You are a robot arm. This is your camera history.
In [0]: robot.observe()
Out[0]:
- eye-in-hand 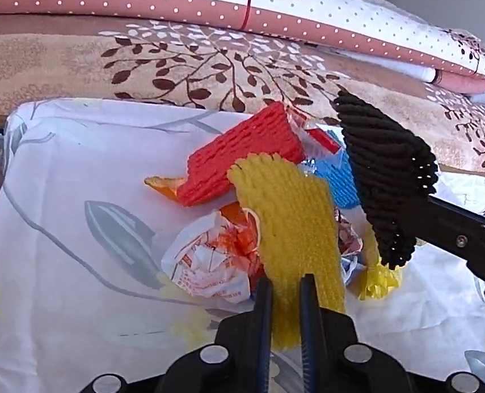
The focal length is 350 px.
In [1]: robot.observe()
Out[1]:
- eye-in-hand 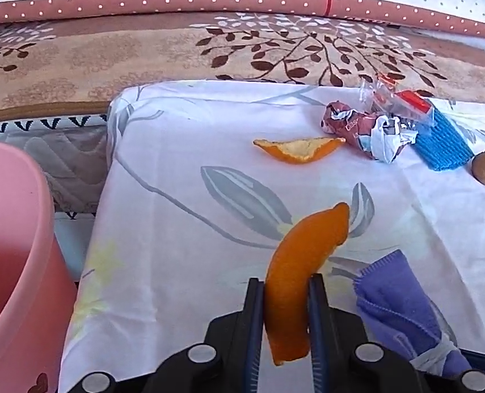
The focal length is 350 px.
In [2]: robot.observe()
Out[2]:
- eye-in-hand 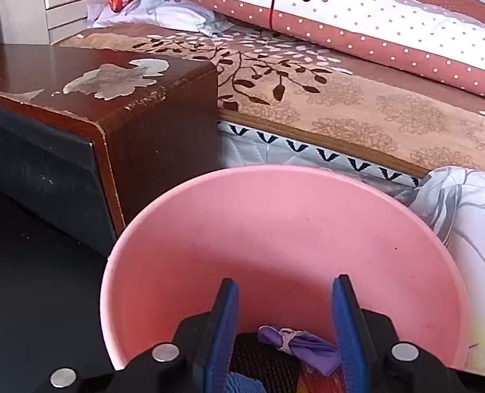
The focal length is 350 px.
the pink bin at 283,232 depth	30.8 centimetres.
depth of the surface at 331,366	31.9 centimetres.
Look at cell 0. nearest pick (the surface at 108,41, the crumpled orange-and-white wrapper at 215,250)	The crumpled orange-and-white wrapper at 215,250.
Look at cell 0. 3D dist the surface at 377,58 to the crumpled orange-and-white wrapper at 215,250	63.1 centimetres.
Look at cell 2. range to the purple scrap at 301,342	34.4 centimetres.
